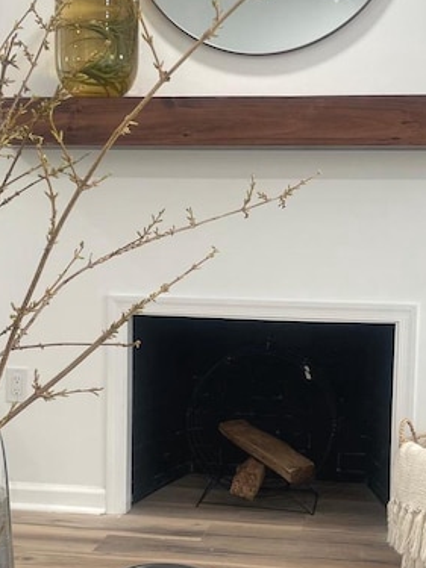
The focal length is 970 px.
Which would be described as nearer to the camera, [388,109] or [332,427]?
[388,109]

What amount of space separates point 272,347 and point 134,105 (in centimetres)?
97

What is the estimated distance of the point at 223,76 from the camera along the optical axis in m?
2.85

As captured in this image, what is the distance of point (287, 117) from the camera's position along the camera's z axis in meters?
2.71

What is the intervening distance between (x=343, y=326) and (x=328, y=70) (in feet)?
2.78

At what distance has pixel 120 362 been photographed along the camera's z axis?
2982mm

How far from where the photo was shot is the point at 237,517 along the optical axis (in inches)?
119

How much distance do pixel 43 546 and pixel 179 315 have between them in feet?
2.54

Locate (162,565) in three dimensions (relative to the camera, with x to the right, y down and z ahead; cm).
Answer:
(-5, 28, 96)

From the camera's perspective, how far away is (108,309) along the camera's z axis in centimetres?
298

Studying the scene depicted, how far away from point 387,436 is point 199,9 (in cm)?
143

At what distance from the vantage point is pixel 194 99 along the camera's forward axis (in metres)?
2.76

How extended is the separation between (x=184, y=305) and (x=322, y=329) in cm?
55

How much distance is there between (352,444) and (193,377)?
1.98ft

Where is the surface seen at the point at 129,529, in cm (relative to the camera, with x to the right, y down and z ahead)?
(-25, 72, 286)

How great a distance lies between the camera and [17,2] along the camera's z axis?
9.69 ft

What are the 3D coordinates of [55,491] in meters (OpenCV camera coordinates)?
(-0.49, 0.65, 3.03)

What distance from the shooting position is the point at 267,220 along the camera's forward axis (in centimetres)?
286

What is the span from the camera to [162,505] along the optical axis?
3.11m
